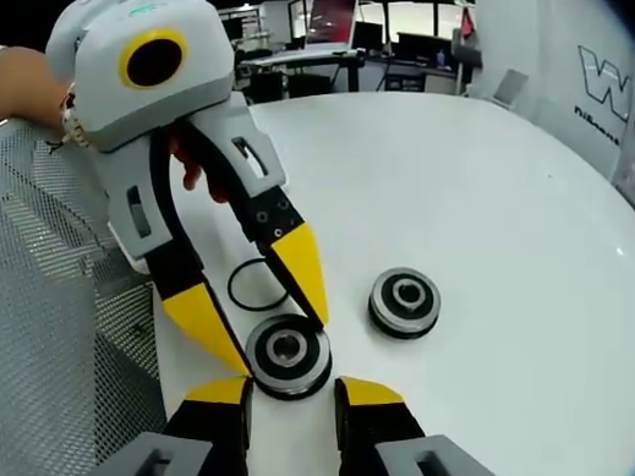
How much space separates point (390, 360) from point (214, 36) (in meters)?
0.182

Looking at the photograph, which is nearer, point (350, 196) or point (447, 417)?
point (447, 417)

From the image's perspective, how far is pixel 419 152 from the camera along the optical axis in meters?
0.321

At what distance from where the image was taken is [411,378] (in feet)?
0.391

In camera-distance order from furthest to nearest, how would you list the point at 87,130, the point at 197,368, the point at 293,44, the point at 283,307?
the point at 293,44, the point at 283,307, the point at 197,368, the point at 87,130

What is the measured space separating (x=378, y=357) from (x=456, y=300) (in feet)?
0.231

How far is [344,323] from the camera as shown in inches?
5.74

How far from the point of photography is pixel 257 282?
0.552 feet

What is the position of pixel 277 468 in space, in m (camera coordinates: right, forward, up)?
(-0.016, 0.085, -0.108)

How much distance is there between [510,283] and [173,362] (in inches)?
9.71

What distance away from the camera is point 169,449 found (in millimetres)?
42

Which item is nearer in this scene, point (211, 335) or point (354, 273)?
point (211, 335)

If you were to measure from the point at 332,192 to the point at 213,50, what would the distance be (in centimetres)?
17.5

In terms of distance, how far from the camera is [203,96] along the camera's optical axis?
0.100 m

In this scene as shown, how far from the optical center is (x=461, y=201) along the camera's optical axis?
9.40 inches

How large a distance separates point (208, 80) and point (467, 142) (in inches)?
16.86

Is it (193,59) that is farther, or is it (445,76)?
(445,76)

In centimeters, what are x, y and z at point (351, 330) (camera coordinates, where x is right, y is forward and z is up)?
(2.0, 14.2, -5.3)

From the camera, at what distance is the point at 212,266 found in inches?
7.01

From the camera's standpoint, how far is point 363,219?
215 millimetres

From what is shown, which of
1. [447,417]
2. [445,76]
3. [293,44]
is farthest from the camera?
[293,44]

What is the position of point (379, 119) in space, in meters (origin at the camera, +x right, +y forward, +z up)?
(0.115, 0.422, 0.213)

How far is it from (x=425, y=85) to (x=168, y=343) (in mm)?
2467
